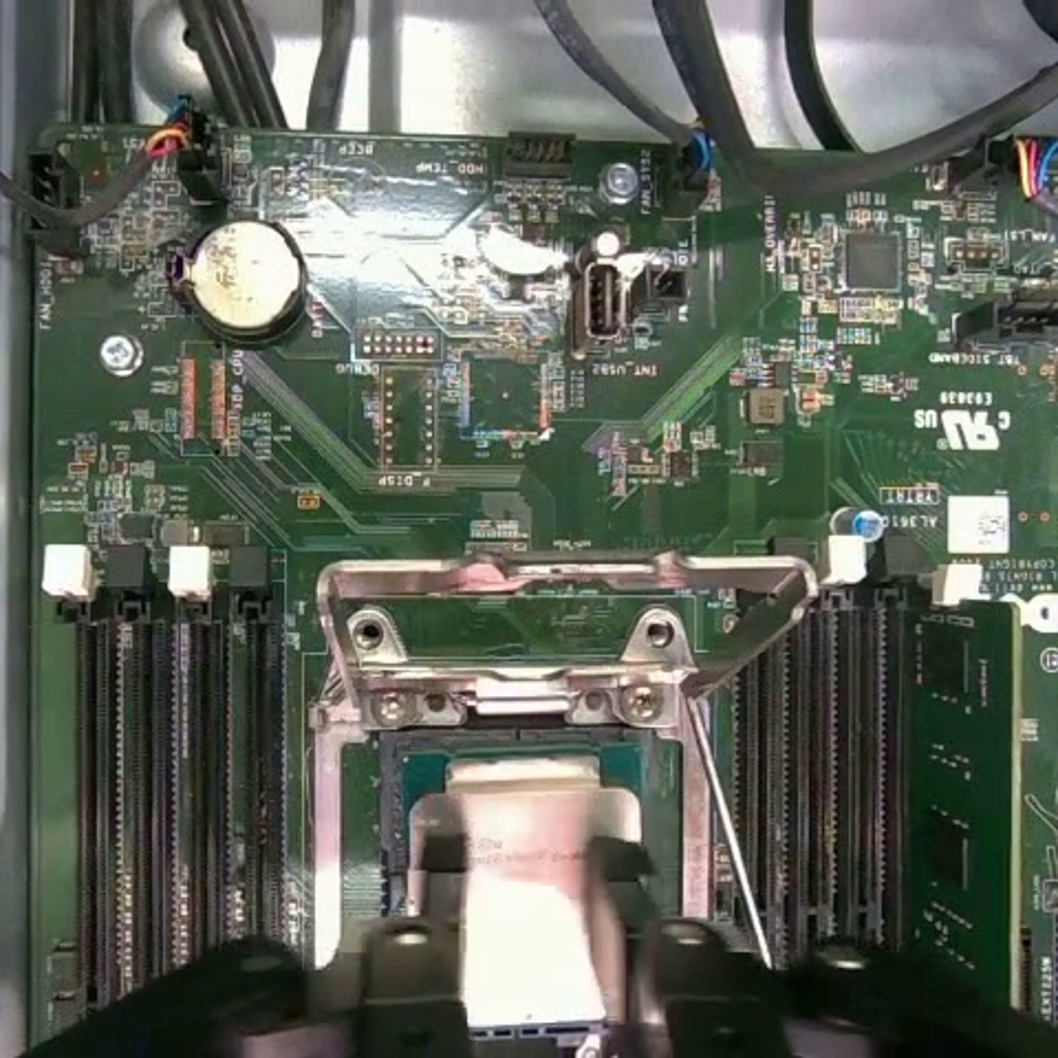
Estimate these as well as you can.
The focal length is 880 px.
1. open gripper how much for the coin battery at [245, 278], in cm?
2.2 cm
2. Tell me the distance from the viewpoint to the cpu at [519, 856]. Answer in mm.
159 mm
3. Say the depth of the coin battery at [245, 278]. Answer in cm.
16.0 cm
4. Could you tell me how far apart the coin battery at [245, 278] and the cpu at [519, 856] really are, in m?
0.117 m
